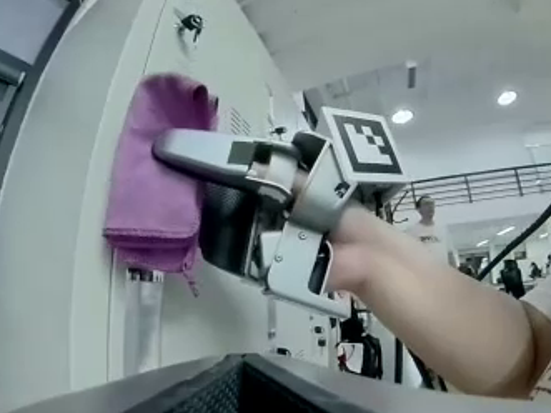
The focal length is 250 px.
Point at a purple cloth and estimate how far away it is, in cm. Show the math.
Location: (157, 204)
Opposite edges: (113, 165), (189, 177)
Size in pixels = √((189 − 113)² + (177 − 165)²) = 77 px
Physical size ≈ 5.5 cm
Distance = focal length × physical size ÷ size in pixels = 250 × 5.5 ÷ 77 = 17.9 cm
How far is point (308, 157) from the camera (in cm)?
17.1
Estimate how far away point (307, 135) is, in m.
0.167
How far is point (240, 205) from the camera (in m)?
0.199
